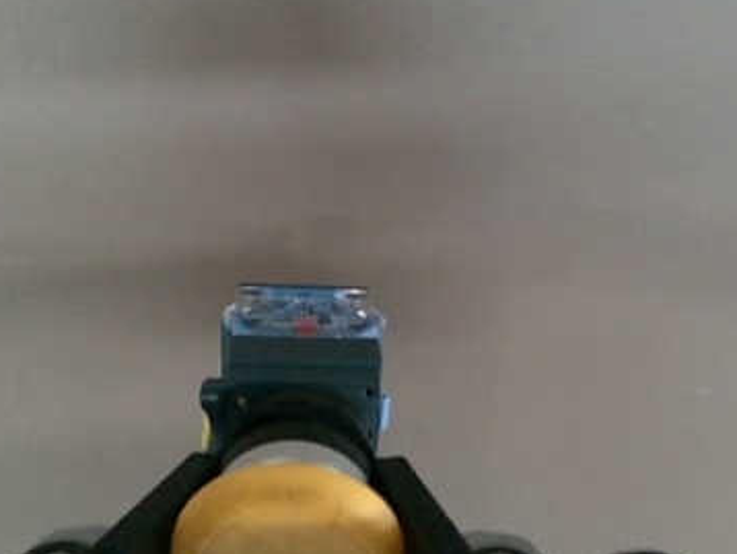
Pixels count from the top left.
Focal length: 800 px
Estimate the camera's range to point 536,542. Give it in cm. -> 33.5
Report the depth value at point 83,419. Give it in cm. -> 29.6
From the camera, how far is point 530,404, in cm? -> 30.8
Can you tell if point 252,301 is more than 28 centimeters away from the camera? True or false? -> False
